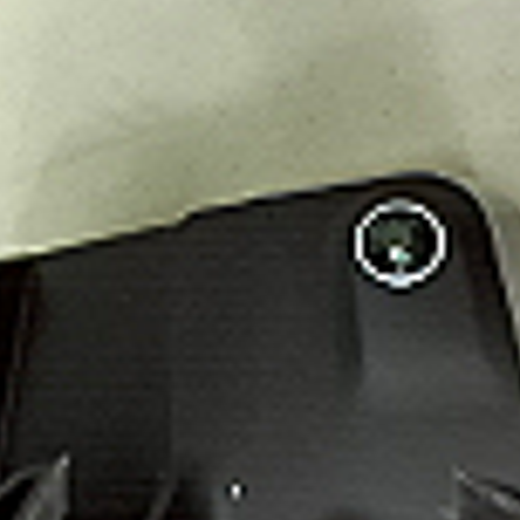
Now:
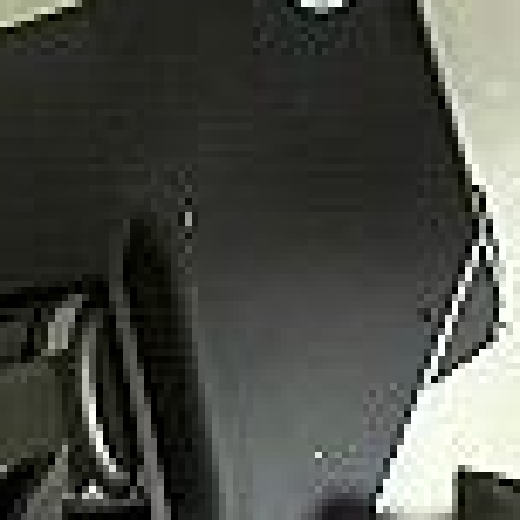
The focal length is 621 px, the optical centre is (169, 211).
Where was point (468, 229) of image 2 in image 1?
out of view
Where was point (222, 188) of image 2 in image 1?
[274, 461]
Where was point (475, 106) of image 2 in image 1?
out of view
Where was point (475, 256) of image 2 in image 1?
out of view
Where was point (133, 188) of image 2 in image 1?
[185, 441]
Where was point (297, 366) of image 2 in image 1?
out of view
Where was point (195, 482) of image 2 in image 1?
out of view
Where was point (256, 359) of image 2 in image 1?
out of view
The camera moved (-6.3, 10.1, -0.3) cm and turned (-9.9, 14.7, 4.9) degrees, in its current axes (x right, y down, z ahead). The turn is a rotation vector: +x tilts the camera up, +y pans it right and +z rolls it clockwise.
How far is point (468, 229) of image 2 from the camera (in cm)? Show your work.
Same point in image 1: out of view, so can't triangulate
Depth by eye ≈ 37.6 cm
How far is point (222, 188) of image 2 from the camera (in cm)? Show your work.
Same point in image 1: (274, 461)
Lens distortion: small
Without the rotation = (274, 461) rotated by (9.9, -14.7, -4.9) degrees = (127, 338)
Shift in y = 338 - 188 = 150 px
Pixels from centre = 338 - 211 = 127 px
Depth = (focal length · move down - pixels from centre · move ahead) / shift = (621 · 10.1 - 127 · (-0.3)) / 150 = (6272.1 - (-38.1)) / 150 = 6310.2 / 150 = 42.1 cm
